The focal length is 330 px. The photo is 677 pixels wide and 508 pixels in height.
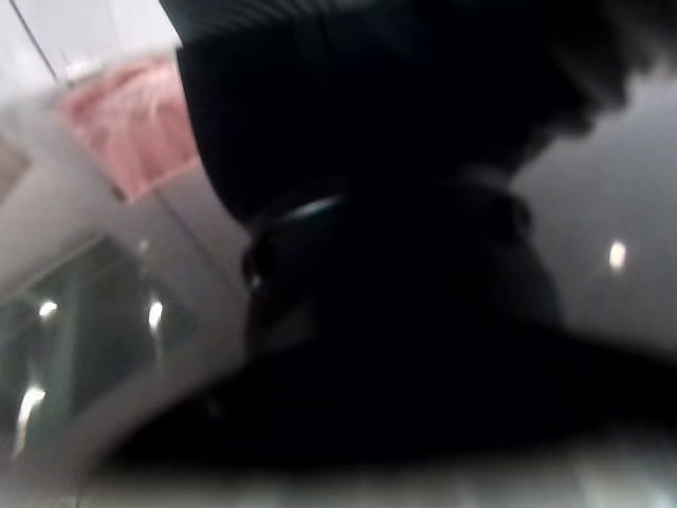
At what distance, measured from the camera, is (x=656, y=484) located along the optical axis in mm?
116

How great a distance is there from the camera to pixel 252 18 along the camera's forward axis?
208mm

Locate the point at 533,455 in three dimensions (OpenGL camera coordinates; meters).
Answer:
(0.069, -0.067, -0.122)

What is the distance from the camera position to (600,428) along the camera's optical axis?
12.8 centimetres

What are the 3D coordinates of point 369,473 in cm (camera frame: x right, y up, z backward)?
(0.9, -7.8, -12.8)

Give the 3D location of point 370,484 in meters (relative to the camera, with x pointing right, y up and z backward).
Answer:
(0.010, -0.081, -0.127)

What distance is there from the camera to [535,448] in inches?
4.89

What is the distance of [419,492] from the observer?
0.123m

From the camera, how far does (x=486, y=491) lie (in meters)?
0.117

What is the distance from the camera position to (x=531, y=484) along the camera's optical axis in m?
0.115

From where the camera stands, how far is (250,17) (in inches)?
8.20

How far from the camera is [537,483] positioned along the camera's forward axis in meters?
0.115

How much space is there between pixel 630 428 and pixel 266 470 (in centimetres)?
14.1

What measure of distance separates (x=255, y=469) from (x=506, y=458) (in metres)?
0.097

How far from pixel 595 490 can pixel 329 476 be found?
93mm

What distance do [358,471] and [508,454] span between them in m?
0.057
